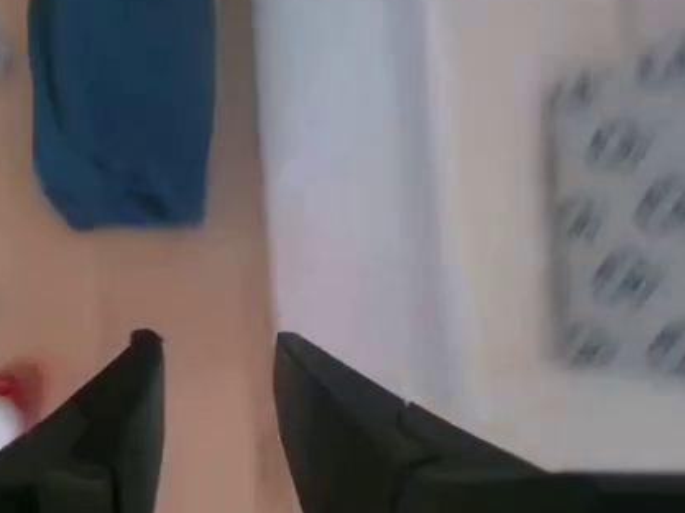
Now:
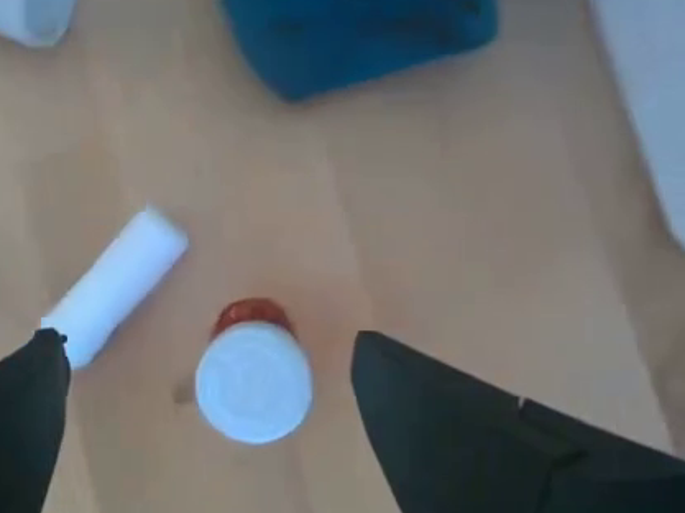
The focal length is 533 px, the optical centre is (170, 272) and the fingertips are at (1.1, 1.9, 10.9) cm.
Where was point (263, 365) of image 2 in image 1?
out of view
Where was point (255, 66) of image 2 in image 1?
[52, 203]
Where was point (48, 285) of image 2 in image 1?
out of view
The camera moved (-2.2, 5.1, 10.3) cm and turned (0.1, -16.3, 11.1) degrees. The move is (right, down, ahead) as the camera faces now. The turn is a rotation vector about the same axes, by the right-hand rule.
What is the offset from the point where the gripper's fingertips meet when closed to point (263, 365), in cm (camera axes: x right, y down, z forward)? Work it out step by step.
In image 1: out of view, so can't triangulate
Depth by eye ≈ 13.9 cm
Right of the camera = (x - centre x) * depth / focal length = (263 - 170) * 13.9 / 533 = 2.4 cm
Down from the camera = (y - centre y) * depth / focal length = (365 - 272) * 13.9 / 533 = 2.4 cm
Offset = (right, down, depth) - fingertips = (2.4, 2.4, 13.9) - (1.1, 1.9, 10.9) = (1.3, 0.5, 3.0) cm
Is that point where the fingertips would close? no
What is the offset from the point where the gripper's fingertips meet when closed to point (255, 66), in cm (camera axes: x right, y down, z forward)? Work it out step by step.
In image 1: (52, 203)
Lens distortion: small
Without the rotation = (52, 203) rotated by (-0.1, 16.3, -11.1) degrees = (194, 215)
Parallax in y = 215 - 66 = 149 px
Pixels from centre = 215 - 272 = -57 px
Depth = (focal length * move down - pixels from centre * move ahead) / parallax = (533 * 5.1 - (-57) * 10.3) / 149 = (2718.3 - (-587.1)) / 149 = 3305.4 / 149 = 22.2 cm
Right of the camera = (x - centre x) * depth / focal length = (255 - 170) * 22.2 / 533 = 3.5 cm
Down from the camera = (y - centre y) * depth / focal length = (66 - 272) * 22.2 / 533 = -8.6 cm
Offset = (right, down, depth) - fingertips = (3.5, -8.6, 22.2) - (1.1, 1.9, 10.9) = (2.4, -10.5, 11.3) cm
Is that point where the fingertips would close? no
